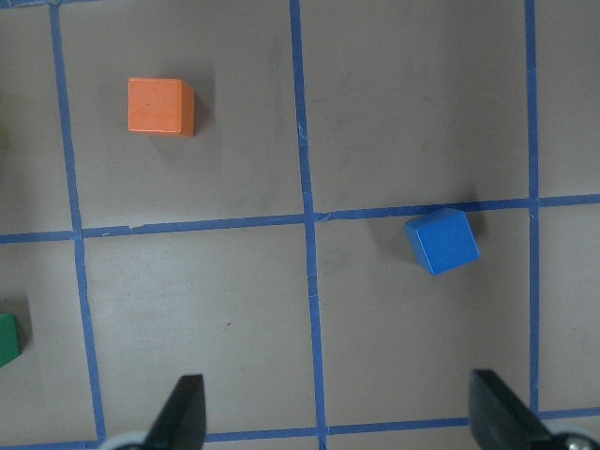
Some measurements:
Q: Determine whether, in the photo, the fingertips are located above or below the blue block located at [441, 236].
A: below
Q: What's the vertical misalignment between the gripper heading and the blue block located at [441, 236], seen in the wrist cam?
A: 19 mm up
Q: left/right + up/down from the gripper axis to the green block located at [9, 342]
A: 322 mm left, then 99 mm down
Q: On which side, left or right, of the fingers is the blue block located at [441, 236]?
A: right
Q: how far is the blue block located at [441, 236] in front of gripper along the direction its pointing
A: about 254 mm
